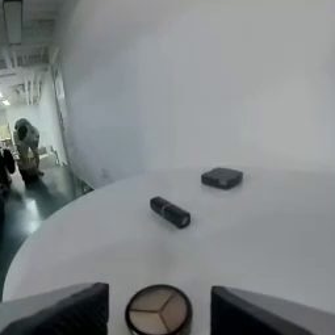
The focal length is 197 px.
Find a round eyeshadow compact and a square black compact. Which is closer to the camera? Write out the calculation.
Round eyeshadow compact: at (159, 317), depth ≈ 12.1 cm
Square black compact: at (224, 179), depth ≈ 36.4 cm
Depths: 12.1 < 36.4
Closer: round eyeshadow compact
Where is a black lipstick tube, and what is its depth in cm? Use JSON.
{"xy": [169, 213], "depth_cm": 26.7}
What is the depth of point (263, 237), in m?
0.22
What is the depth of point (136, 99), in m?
1.03
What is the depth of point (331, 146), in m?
0.38
